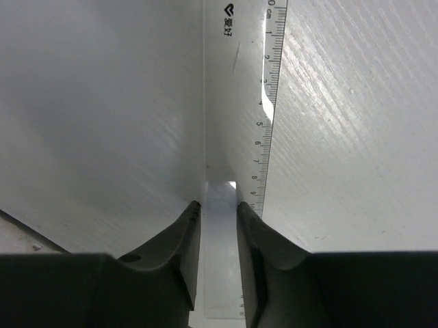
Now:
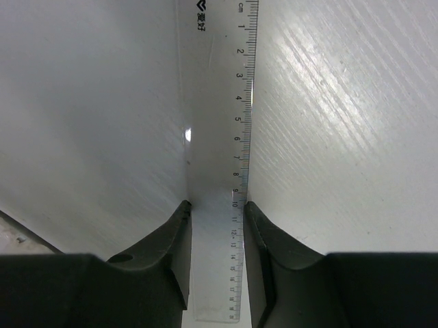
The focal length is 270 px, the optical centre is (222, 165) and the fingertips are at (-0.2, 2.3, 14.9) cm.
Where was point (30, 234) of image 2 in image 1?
[45, 241]
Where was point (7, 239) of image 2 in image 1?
[22, 247]
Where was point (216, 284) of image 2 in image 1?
[228, 282]
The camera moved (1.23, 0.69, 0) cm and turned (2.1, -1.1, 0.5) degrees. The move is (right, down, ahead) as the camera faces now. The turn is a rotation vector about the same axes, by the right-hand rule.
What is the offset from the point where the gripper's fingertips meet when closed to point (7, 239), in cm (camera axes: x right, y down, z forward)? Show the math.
Match in image 1: (22, 247)
Lens distortion: small
Corrected for the turn = (22, 247) rotated by (-2.1, 1.1, -0.5) degrees = (28, 258)
Parallax in x = 28 - 7 = 21 px
Pixels from centre = 28 - 222 = -194 px
Depth = (focal length * move right - pixels from centre * move ahead) / parallax = (270 * 1.23 - (-194) * 0) / 21 = (332.1 - 0) / 21 = 332.1 / 21 = 15.8 cm
Right of the camera ~ -12.8 cm
Down from the camera ~ 4.4 cm
From the fingertips = (right, down, depth) - fingertips = (-12.8, 4.4, 15.8) - (-0.2, 2.3, 14.9) = (-12.6, 2.1, 0.9) cm
Would the fingertips close on that exact spot? no
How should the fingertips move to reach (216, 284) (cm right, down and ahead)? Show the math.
Match in image 1: (228, 282)
Lens distortion: small
Corrected for the turn = (228, 282) rotated by (-2.1, 1.1, -0.5) degrees = (234, 294)
Parallax in x = 234 - 216 = 18 px
Pixels from centre = 234 - 222 = 12 px
Depth = (focal length * move right - pixels from centre * move ahead) / parallax = (270 * 1.23 - 12 * 0) / 18 = (332.1 - 0) / 18 = 332.1 / 18 = 18.5 cm
Right of the camera = (x - centre x) * depth / focal length = (216 - 222) * 18.5 / 270 = -0.4 cm
Down from the camera = (y - centre y) * depth / focal length = (284 - 165) * 18.5 / 270 = 8.2 cm
From the fingertips = (right, down, depth) - fingertips = (-0.4, 8.2, 18.5) - (-0.2, 2.3, 14.9) = (-0.2, 5.9, 3.6) cm
Would the fingertips close on that exact spot? no
